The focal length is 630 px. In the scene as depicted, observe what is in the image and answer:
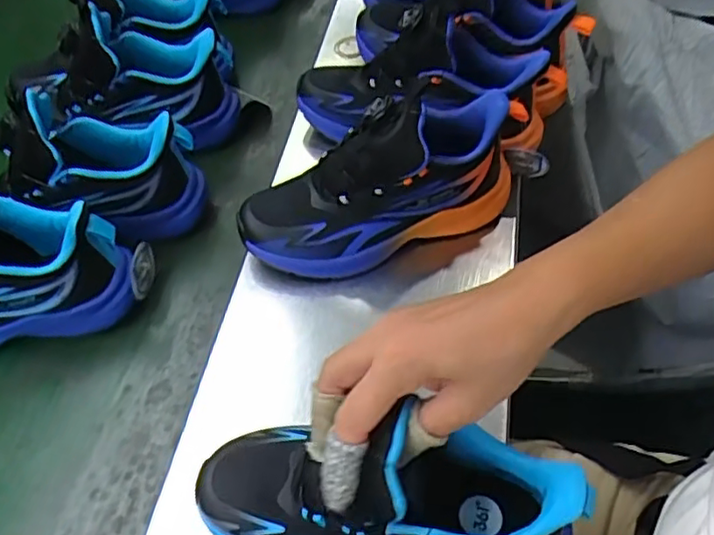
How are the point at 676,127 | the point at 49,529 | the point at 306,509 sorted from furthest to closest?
1. the point at 676,127
2. the point at 49,529
3. the point at 306,509

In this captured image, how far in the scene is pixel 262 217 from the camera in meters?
0.53

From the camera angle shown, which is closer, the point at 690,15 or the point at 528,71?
the point at 528,71

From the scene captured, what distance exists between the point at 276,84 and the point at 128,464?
461 millimetres

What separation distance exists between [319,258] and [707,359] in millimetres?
847

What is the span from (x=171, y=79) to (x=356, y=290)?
27.8 cm

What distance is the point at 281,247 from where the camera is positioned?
526 millimetres

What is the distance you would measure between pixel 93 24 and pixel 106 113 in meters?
0.08

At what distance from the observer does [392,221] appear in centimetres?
52.6

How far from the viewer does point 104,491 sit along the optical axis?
1.543ft

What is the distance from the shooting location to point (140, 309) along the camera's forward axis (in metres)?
0.58

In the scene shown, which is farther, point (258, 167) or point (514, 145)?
point (258, 167)

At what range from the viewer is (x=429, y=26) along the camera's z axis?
21.18 inches

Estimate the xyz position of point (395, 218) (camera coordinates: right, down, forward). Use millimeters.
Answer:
(33, -40, 524)

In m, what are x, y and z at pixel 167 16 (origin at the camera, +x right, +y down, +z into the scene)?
(-0.209, -0.279, 0.710)

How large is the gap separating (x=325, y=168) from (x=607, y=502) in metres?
0.34

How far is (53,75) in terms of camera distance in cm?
68.6

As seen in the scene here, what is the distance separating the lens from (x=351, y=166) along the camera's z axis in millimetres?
503

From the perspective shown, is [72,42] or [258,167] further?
[258,167]

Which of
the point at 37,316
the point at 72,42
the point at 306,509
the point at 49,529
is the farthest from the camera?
the point at 72,42

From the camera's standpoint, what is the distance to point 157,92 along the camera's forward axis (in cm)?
63.6

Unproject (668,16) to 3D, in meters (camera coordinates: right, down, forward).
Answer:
(0.501, -0.404, 0.996)

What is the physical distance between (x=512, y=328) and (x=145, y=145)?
1.322 ft
